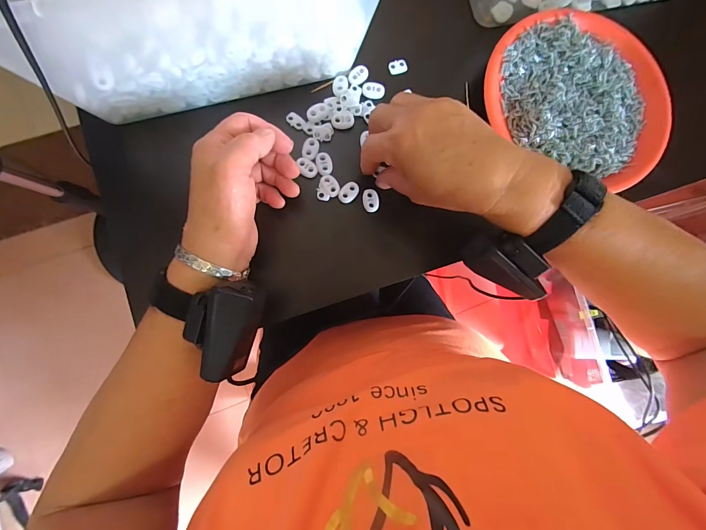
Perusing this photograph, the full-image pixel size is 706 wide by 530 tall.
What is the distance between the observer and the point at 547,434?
0.18 meters

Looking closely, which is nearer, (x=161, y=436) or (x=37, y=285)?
(x=161, y=436)

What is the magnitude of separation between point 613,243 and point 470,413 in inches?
5.97

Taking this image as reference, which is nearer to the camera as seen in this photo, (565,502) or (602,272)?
(565,502)

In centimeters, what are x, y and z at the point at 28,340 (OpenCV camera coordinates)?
(-98.4, 23.0, 100.1)

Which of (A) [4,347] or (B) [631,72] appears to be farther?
(A) [4,347]

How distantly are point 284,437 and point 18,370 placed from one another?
1.25m

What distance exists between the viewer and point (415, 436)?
0.20 meters

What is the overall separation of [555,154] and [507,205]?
0.507 feet

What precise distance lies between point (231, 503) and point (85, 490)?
4.41 inches

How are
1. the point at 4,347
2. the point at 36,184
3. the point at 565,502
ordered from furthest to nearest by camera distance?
the point at 4,347
the point at 36,184
the point at 565,502

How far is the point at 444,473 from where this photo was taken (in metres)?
0.17

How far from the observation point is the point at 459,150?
0.23m

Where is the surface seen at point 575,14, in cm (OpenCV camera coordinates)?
(23.0, -25.9, 34.1)

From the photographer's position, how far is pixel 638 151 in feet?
1.12

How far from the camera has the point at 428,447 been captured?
0.19 m

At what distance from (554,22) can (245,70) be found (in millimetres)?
313

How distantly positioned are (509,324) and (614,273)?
1.487 feet

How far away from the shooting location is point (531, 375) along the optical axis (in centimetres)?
23.7

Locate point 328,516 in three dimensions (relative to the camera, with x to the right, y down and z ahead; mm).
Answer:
(-13, 133, 175)

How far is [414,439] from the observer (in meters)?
0.20

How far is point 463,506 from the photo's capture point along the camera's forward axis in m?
0.16

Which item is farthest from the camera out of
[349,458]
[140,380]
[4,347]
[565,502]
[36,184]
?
[4,347]
